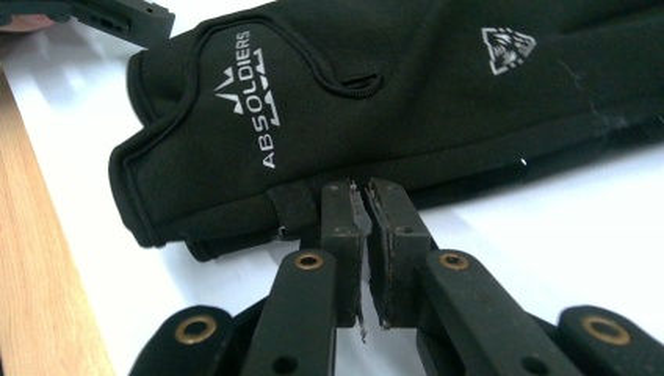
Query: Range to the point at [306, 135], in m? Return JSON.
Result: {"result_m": 0.096}
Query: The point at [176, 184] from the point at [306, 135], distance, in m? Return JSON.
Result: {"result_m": 0.039}
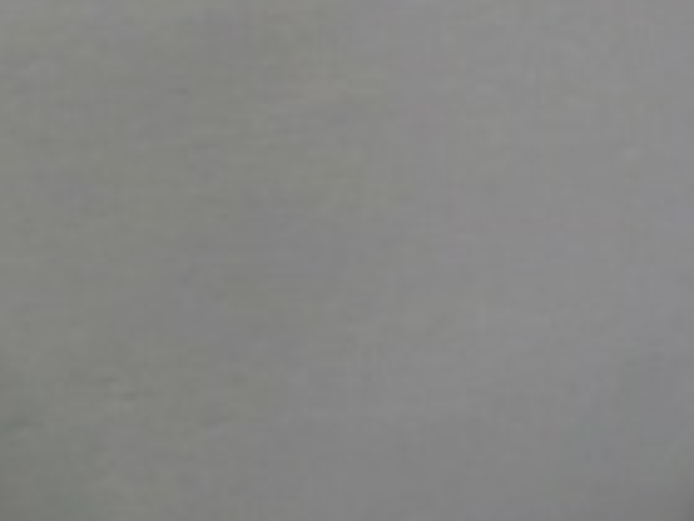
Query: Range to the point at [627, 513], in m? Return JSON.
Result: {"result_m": 0.099}
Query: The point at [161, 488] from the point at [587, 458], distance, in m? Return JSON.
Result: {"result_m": 0.040}
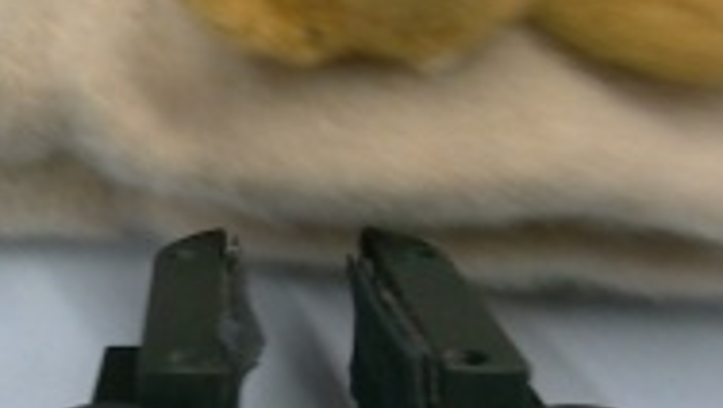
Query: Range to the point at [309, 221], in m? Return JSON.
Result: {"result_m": 0.097}
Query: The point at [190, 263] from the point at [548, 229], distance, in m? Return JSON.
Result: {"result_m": 0.049}
